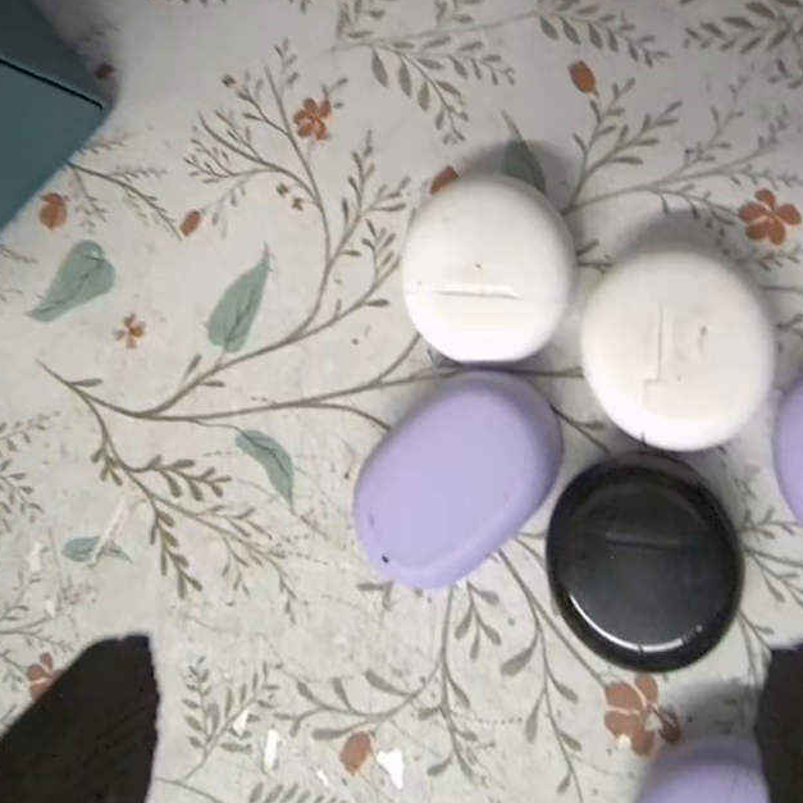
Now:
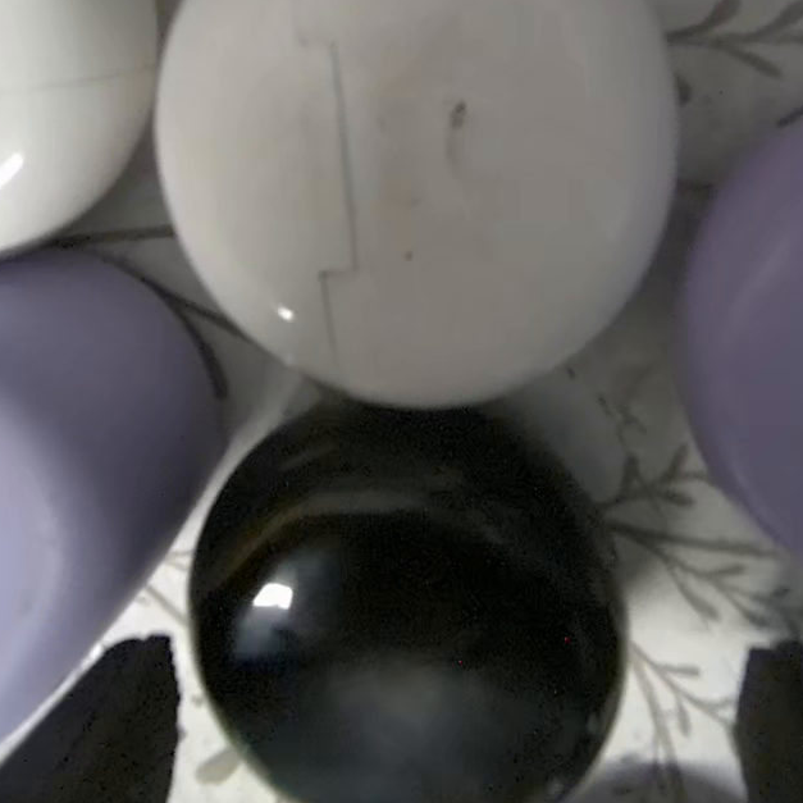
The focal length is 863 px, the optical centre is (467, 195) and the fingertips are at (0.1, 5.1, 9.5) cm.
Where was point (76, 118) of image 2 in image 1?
[552, 314]
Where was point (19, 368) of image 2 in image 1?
[522, 404]
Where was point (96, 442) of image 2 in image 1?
[542, 444]
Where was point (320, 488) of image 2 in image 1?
[624, 481]
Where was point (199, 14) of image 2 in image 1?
[610, 284]
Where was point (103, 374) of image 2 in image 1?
[536, 419]
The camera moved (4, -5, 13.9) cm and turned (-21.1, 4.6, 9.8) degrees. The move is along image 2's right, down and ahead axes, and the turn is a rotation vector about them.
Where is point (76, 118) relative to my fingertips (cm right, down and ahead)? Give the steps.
In image 1: (552, 314)
Lens distortion: small
With the camera's turn undone = (552, 314) rotated by (21.1, -4.6, -9.8) degrees = (475, -17)
Shift in x = 475 - 76 = 399 px
Pixels from centre = 475 - 467 = 8 px
Depth = (focal length * move right - pixels from centre * move ahead) / shift = (863 * 4 - 8 * 13.9) / 399 = (3452 - 111.2) / 399 = 3340.8 / 399 = 8.4 cm
Right of the camera = (x - centre x) * depth / focal length = (76 - 467) * 8.4 / 863 = -3.8 cm
Down from the camera = (y - centre y) * depth / focal length = (118 - 195) * 8.4 / 863 = -0.7 cm
Offset = (right, down, depth) - fingertips = (-3.8, -0.7, 8.4) - (0.1, 5.1, 9.5) = (-3.9, -5.8, -1.1) cm
Is that point where the fingertips would close? no
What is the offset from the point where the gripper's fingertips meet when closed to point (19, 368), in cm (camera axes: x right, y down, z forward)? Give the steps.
In image 1: (522, 404)
Lens distortion: small
With the camera's turn undone = (522, 404) rotated by (21.1, -4.6, -9.8) degrees = (459, 77)
Shift in x = 459 - 19 = 440 px
Pixels from centre = 459 - 467 = -8 px
Depth = (focal length * move right - pixels from centre * move ahead) / shift = (863 * 4 - (-8) * 13.9) / 440 = (3452 - (-111.2)) / 440 = 3563.2 / 440 = 8.1 cm
Right of the camera = (x - centre x) * depth / focal length = (19 - 467) * 8.1 / 863 = -4.2 cm
Down from the camera = (y - centre y) * depth / focal length = (368 - 195) * 8.1 / 863 = 1.6 cm
Offset = (right, down, depth) - fingertips = (-4.2, 1.6, 8.1) - (0.1, 5.1, 9.5) = (-4.3, -3.5, -1.4) cm
Is that point where the fingertips would close? no
